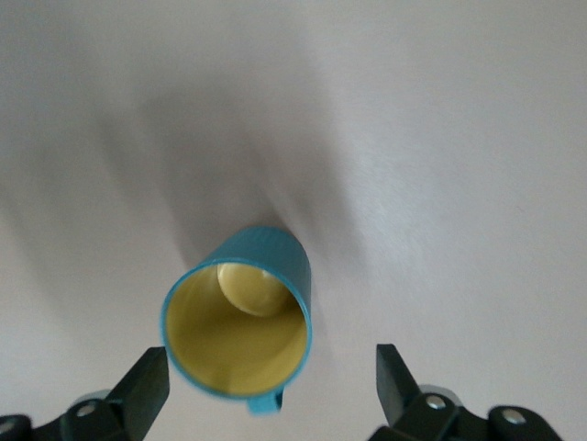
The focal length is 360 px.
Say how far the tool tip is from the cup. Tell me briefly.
9.2 centimeters.
